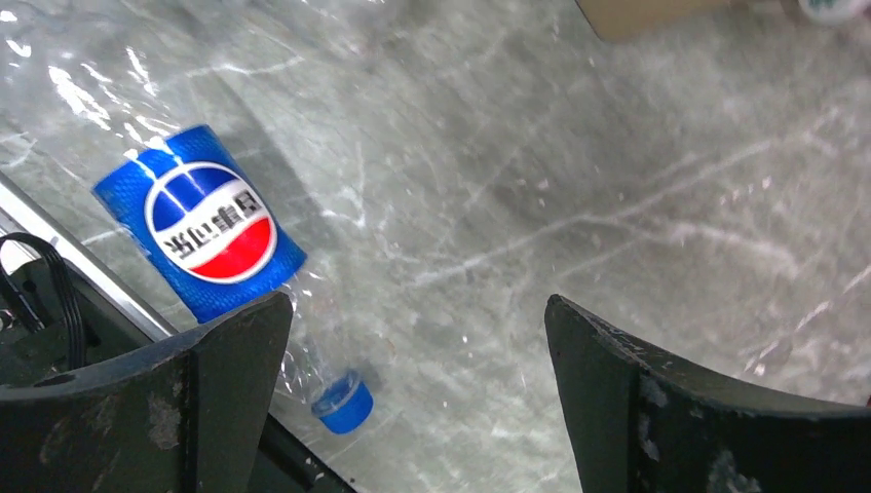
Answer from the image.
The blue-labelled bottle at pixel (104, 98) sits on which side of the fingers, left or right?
left
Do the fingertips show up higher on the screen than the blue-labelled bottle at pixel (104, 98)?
no
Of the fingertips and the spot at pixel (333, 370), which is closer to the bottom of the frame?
the spot at pixel (333, 370)
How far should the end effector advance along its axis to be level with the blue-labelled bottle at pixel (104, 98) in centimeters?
11.3
